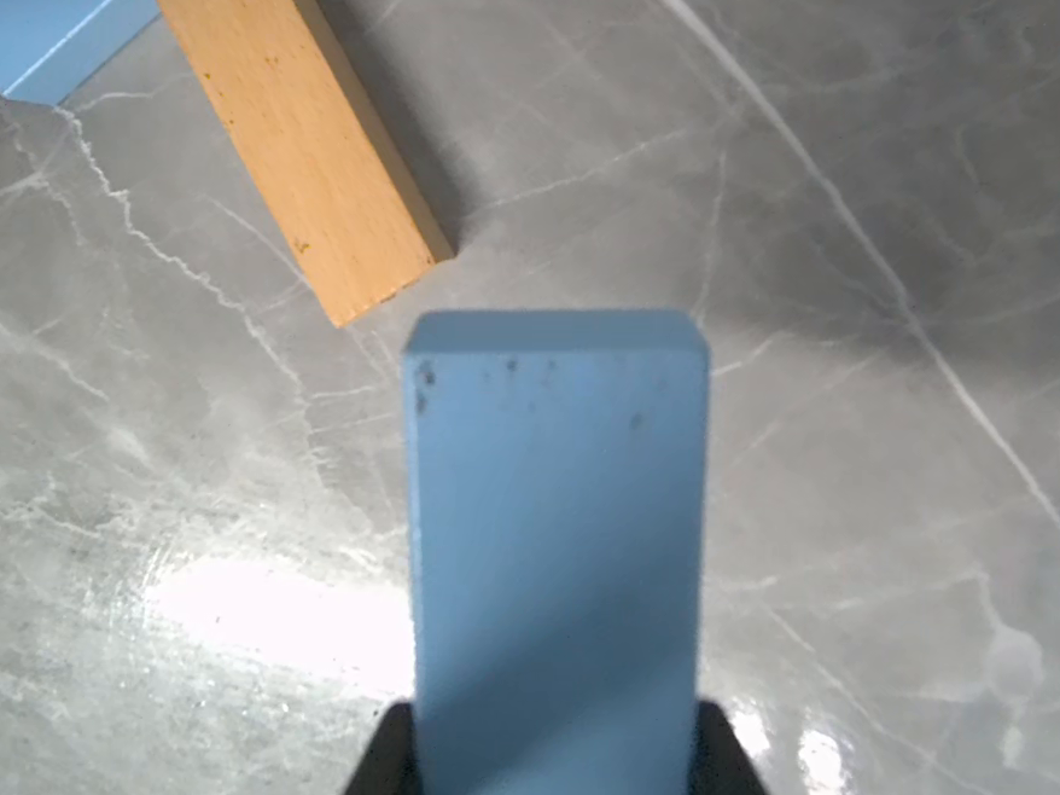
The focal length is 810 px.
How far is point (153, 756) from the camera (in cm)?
19.2
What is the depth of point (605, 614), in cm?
7.9
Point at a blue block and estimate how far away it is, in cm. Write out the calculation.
Location: (554, 407)
Endpoints: (414, 621), (697, 621)
Size in the image = 697 - 414 = 283 px
Real size ~ 2.8 cm
Distance = focal length * real size / size in the image = 810 * 2.8 / 283 = 8.0 cm
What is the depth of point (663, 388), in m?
0.075
